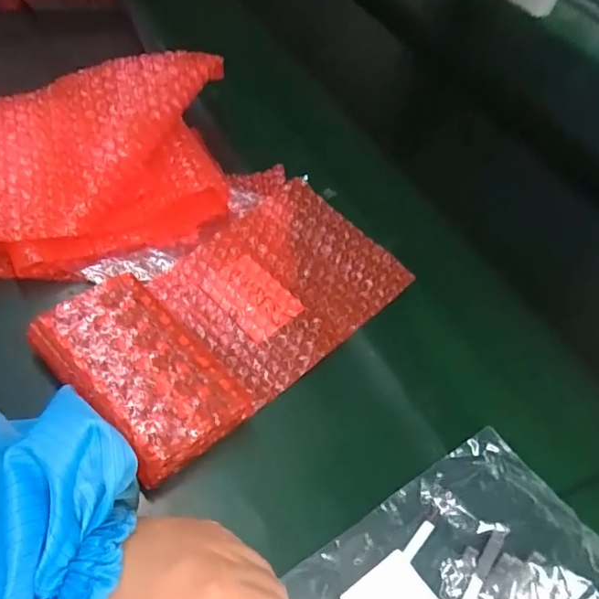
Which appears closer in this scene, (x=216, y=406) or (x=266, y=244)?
(x=216, y=406)

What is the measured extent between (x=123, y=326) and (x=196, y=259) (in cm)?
9.8

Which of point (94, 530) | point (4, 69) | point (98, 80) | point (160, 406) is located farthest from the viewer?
point (4, 69)

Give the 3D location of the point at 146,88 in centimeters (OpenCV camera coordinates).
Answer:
(-13.2, -17.4, 44.3)

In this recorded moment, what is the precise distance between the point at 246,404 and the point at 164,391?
2.14 inches

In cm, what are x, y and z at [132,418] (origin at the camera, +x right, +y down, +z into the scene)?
(-10.5, 7.4, 30.2)

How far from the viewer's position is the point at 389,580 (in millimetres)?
293

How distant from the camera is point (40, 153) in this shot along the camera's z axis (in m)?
0.42

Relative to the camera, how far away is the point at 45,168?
412 mm

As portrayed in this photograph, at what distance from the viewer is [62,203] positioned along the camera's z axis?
1.296 ft

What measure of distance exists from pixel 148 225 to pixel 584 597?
38.9 cm

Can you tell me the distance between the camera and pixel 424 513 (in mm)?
329

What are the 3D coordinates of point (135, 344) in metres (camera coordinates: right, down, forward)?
(-0.114, 0.031, 0.340)

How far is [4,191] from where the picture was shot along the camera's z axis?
39.3 centimetres

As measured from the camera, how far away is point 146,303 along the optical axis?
14.45 inches

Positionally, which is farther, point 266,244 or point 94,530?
point 266,244

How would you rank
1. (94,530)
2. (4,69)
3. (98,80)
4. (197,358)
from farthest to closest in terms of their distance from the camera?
(4,69) > (98,80) > (197,358) > (94,530)

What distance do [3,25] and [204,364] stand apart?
51.3 centimetres

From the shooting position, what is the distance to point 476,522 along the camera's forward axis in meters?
0.33

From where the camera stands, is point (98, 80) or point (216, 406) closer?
point (216, 406)

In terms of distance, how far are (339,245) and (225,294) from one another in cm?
11.1

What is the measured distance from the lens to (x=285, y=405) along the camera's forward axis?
367mm

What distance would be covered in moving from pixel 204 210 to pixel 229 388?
184 millimetres
